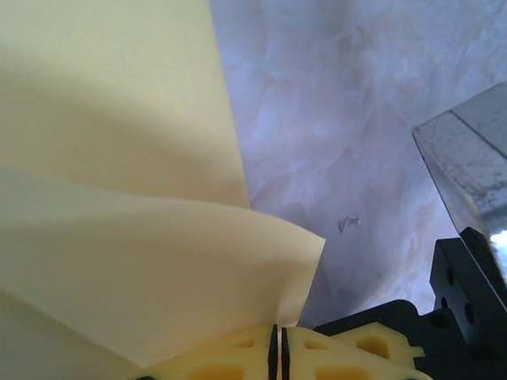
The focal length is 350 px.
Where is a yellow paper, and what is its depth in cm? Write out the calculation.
Position in the image: (151, 276)
Endpoints: (135, 362), (163, 198)
Size in pixels = sqrt((163 - 135)^2 + (362 - 198)^2) = 166 px
Physical size ≈ 4.0 cm
Depth = focal length * physical size / size in pixels = 350 * 4.0 / 166 = 8.4 cm
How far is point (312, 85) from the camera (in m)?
0.12
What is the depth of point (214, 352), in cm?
7.3
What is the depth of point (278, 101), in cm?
10.6
